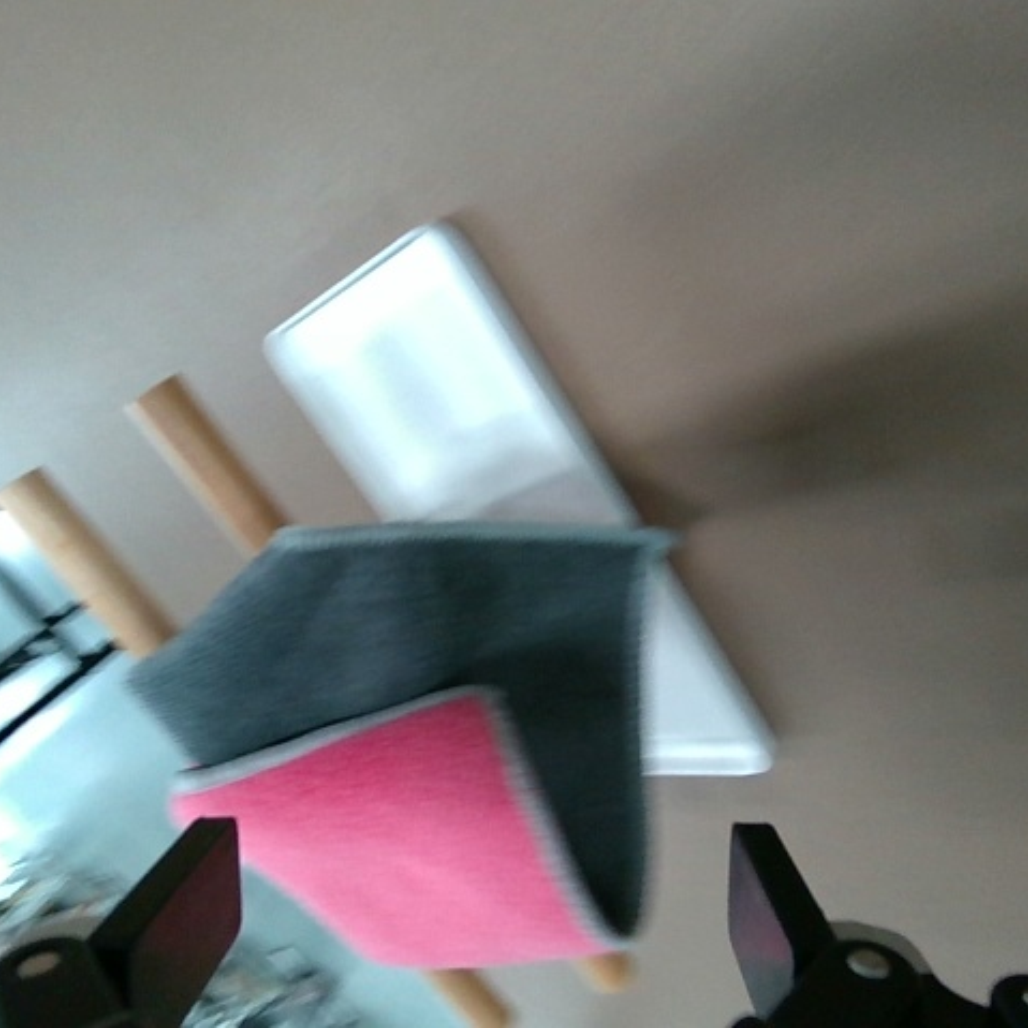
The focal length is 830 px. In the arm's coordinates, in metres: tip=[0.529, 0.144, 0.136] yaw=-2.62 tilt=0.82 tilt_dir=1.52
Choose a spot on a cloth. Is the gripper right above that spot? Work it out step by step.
Cloth: pixel (417, 642)
Going straight down, the gripper lands at: (734, 450)
Offset right in the picture: about -0.052 m
Offset up in the picture: about -0.018 m
Picture right, in the arm's axes = (cos(yaw), sin(yaw)) = (cos(-2.62), sin(-2.62)) = (-0.867, -0.498)
Picture up, in the arm's axes = (-sin(yaw), cos(yaw)) = (0.498, -0.867)
Move = offset right * picture right + offset up * picture up = -0.052 * (-0.867, -0.498) + (-0.018) * (0.498, -0.867) = (0.036, 0.042) m
Goal = tip + move = (0.529, 0.144) + (0.036, 0.042) = (0.565, 0.186) m
Length of the move = sqrt(0.036^2 + 0.042^2) = 0.055 m
Lined up (within 0.02 m)? 0.055 >= 0.02, so no
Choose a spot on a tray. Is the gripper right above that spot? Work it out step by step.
Tray: pixel (417, 385)
Going straight down, the gripper lands at: (734, 450)
Offset right in the picture: about -0.116 m
Offset up in the picture: about -0.009 m (as if seen from straight overhead; perspective puts the point's pixel above the landing spot)
Picture right, in the arm's axes = (cos(yaw), sin(yaw)) = (cos(-2.62), sin(-2.62)) = (-0.867, -0.498)
Picture up, in the arm's axes = (-sin(yaw), cos(yaw)) = (0.498, -0.867)
Move = offset right * picture right + offset up * picture up = -0.116 * (-0.867, -0.498) + (-0.009) * (0.498, -0.867) = (0.096, 0.066) m
Goal = tip + move = (0.529, 0.144) + (0.096, 0.066) = (0.625, 0.210) m
Length of the move = sqrt(0.096^2 + 0.066^2) = 0.116 m
Lined up (within 0.02 m)? 0.116 >= 0.02, so no
